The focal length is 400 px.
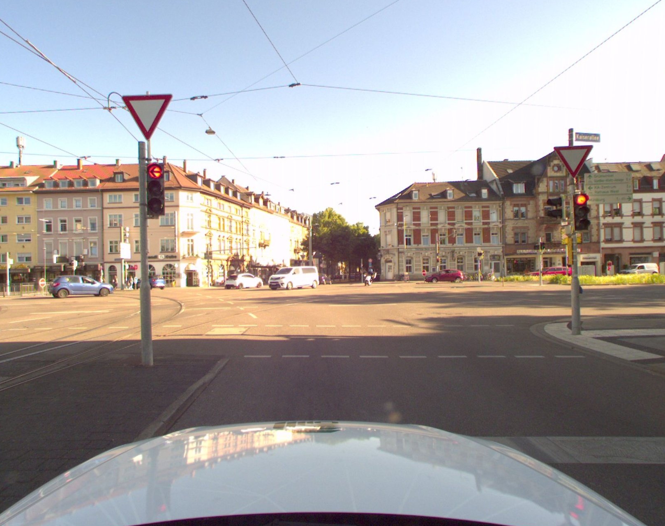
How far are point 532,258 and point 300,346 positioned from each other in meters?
59.5

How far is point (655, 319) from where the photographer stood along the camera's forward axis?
36.5ft

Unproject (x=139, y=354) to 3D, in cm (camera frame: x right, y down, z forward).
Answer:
(-353, 164, 694)

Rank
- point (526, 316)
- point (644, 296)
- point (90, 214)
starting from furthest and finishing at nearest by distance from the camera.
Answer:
point (90, 214), point (644, 296), point (526, 316)

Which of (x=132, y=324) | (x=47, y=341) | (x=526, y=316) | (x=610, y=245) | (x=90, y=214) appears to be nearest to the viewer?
(x=47, y=341)

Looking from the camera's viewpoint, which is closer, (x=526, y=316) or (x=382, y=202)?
(x=526, y=316)

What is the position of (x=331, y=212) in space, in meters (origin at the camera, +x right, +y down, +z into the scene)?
(-0.60, -8.79, 70.70)

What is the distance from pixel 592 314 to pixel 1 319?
19620mm

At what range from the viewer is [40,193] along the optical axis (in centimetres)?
5501

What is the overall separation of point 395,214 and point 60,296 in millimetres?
44068

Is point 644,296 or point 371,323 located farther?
point 644,296

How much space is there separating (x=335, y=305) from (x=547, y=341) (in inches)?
364

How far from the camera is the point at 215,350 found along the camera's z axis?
7.25 metres

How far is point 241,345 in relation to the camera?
7.83 m

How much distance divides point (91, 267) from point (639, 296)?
197 feet

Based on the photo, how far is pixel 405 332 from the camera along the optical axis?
9.71 meters

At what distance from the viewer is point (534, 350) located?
7758 mm

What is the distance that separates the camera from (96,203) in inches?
2194

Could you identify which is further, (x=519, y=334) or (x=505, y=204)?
(x=505, y=204)

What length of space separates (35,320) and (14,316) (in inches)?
114

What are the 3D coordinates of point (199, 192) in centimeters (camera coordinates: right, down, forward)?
(-2007, -1037, 5833)

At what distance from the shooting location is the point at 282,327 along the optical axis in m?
10.3

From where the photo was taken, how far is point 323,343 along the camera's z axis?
8.14 m
